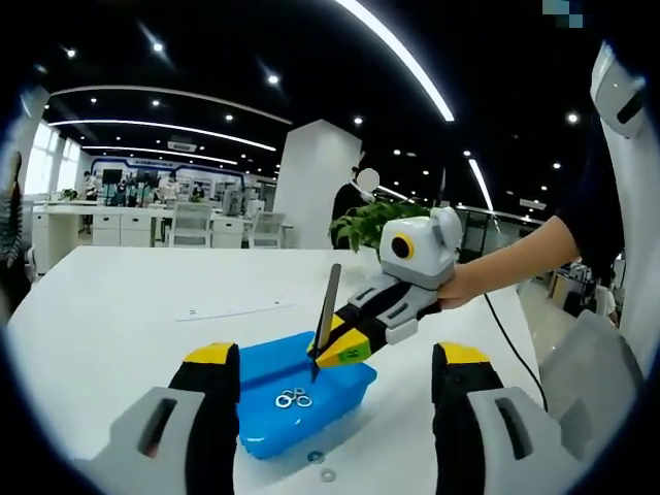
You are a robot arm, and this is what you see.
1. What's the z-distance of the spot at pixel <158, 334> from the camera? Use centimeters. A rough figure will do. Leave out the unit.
24
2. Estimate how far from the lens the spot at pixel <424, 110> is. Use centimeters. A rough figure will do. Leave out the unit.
262
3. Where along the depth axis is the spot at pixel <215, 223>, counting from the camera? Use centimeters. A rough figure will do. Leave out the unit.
227
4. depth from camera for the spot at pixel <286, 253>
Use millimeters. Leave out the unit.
1095
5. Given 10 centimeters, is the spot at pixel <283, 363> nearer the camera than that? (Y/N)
N
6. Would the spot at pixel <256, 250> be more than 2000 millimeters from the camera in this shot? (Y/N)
N
